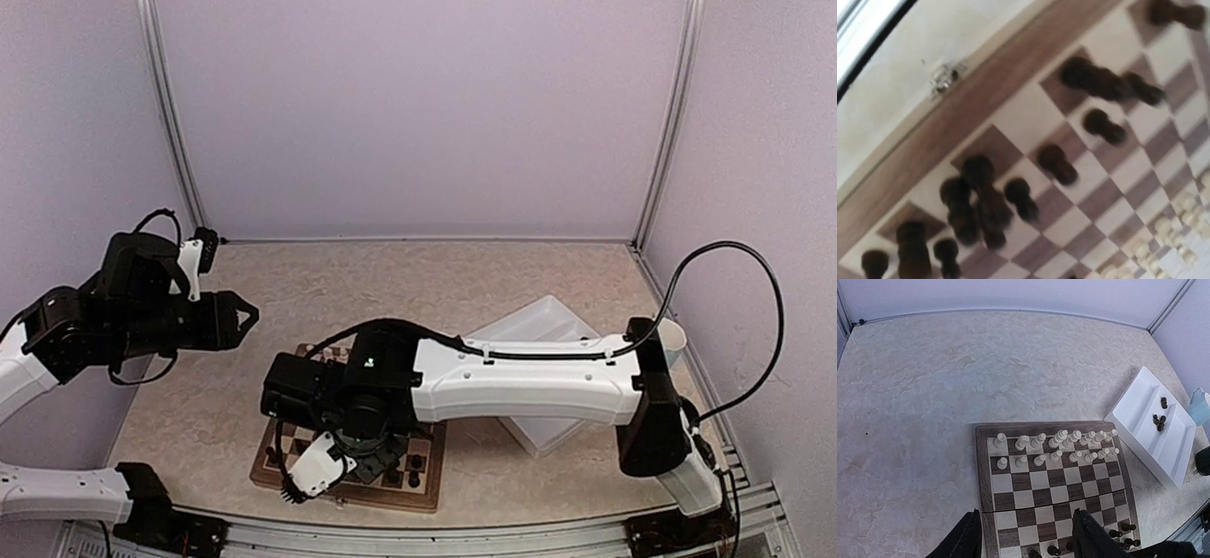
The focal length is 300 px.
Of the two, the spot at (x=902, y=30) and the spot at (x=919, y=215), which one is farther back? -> spot at (x=919, y=215)
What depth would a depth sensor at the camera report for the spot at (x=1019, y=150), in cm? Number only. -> 16.2
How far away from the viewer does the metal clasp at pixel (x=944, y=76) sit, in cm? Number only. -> 13.9
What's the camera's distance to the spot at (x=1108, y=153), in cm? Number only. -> 18.7
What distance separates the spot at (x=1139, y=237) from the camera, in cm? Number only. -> 25.1
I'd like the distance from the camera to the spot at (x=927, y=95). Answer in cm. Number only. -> 15.3
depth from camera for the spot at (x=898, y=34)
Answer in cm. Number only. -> 13.4
